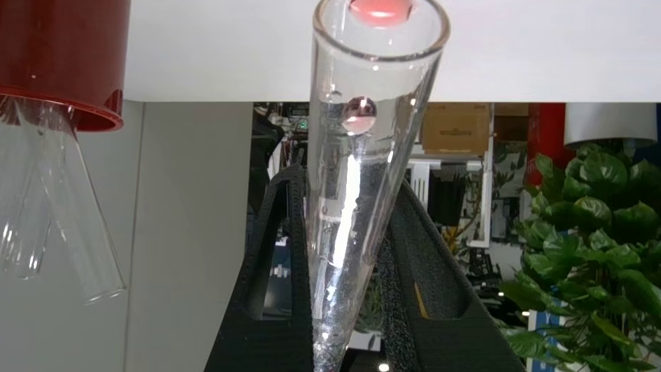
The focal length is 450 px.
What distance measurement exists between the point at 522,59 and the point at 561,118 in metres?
2.54

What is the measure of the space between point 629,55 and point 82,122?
352mm

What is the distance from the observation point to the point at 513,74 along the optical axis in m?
0.38

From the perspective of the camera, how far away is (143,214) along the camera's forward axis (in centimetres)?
58.7

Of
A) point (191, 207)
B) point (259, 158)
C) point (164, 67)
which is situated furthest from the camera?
point (259, 158)

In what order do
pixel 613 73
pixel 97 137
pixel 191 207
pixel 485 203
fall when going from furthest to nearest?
pixel 485 203 → pixel 191 207 → pixel 97 137 → pixel 613 73

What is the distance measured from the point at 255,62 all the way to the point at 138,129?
0.27 meters

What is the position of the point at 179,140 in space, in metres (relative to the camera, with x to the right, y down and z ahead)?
(-0.229, -0.069, 0.671)

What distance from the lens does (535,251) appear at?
231.9cm

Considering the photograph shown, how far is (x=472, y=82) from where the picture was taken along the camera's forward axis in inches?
15.77

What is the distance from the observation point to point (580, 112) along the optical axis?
2389 mm

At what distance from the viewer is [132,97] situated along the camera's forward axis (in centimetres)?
53.4

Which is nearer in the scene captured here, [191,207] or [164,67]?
[164,67]

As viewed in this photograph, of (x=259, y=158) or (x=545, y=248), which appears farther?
(x=259, y=158)

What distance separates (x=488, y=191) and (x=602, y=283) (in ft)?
3.78

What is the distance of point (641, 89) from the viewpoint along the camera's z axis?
39.3 cm

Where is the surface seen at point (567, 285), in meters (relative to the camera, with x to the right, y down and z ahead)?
(1.143, 0.483, 2.241)

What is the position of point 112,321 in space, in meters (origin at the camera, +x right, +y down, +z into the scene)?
(-0.268, 0.166, 0.532)

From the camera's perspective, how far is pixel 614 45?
0.31 m

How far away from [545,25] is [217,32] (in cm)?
21.8

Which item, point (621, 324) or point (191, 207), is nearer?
point (191, 207)

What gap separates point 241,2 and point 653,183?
2.40m

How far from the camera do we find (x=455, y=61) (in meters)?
0.36
